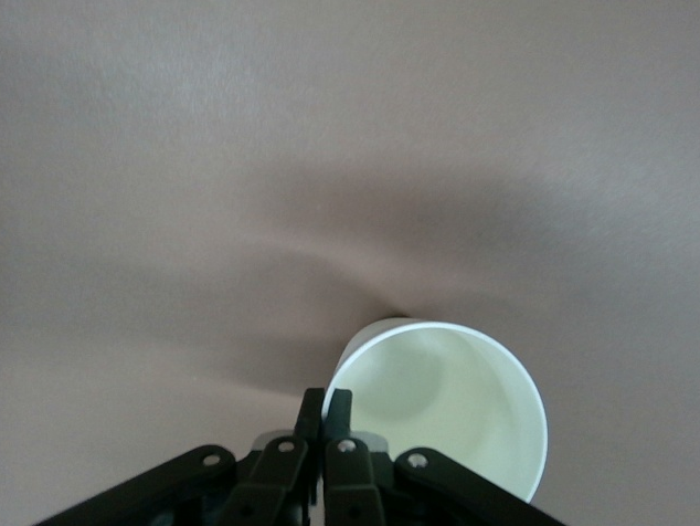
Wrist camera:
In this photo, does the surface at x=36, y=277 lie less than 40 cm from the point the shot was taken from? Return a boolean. True
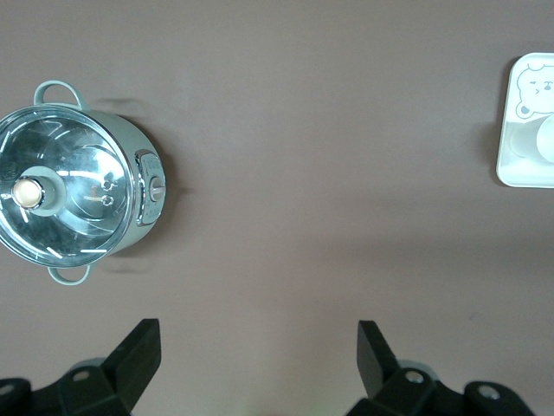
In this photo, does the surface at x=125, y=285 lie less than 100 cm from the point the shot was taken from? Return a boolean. True
